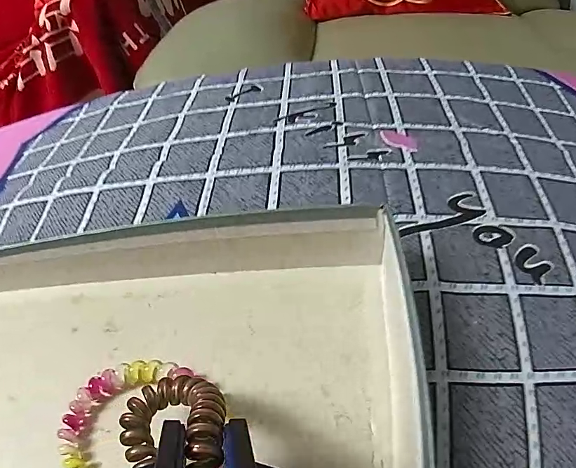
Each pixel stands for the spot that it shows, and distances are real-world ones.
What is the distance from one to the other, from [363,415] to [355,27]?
0.727 meters

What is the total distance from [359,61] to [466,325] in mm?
255

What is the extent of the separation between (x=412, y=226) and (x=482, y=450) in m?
0.111

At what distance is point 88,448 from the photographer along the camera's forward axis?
0.465ft

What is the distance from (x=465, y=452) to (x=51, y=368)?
0.181m

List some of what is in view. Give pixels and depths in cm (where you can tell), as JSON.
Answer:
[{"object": "brown coil bracelet", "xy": [196, 417]}, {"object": "grey checked tablecloth", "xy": [563, 338], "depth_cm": 15.8}, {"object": "red sofa cover", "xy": [16, 24], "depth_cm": 113.1}]

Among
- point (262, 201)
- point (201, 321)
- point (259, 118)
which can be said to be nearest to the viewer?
point (201, 321)

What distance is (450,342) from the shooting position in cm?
16.3

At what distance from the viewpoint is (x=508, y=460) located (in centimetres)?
12.7

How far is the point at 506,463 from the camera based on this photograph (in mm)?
127

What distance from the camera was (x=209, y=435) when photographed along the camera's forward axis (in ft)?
0.366

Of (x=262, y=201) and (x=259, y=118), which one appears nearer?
(x=262, y=201)

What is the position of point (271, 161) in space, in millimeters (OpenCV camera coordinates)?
(-9, -44, 258)

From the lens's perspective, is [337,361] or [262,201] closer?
[337,361]

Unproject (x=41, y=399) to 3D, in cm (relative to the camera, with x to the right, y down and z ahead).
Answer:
(-10.9, 7.1, 16.0)

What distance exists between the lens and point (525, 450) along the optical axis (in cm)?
12.8

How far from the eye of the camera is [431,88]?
30.6 centimetres

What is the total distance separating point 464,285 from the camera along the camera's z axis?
0.182 metres
